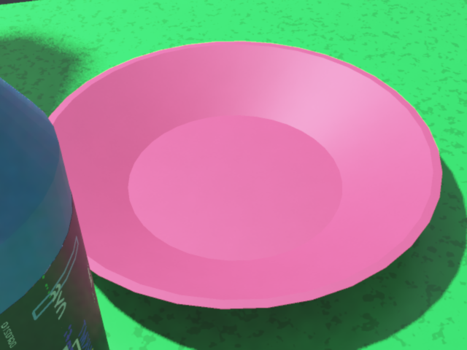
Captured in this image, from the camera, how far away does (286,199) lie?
8.92 inches

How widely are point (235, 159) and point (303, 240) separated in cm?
4.9

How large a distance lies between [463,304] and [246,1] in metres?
0.221

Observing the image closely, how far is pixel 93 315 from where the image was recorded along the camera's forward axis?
133 millimetres

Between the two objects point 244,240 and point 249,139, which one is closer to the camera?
point 244,240

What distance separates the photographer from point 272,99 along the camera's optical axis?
26.6cm

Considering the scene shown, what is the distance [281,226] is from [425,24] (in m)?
0.177

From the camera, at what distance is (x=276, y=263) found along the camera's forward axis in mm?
200

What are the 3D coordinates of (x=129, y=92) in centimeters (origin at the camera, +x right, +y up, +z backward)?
(-4.3, 3.5, -25.8)

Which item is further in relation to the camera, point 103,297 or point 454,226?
point 454,226

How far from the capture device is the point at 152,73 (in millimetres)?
265

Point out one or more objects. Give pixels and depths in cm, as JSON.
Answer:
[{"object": "plate", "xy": [244, 173], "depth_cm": 23.7}]

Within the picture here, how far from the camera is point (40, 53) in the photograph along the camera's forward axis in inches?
12.23

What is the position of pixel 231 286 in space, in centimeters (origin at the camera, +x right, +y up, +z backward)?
(-0.1, -3.3, -18.2)

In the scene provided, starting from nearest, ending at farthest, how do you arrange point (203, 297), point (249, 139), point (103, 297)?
point (203, 297), point (103, 297), point (249, 139)

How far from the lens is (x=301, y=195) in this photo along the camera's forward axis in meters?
0.228

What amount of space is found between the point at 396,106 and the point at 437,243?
0.189 feet

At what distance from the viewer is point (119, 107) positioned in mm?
252
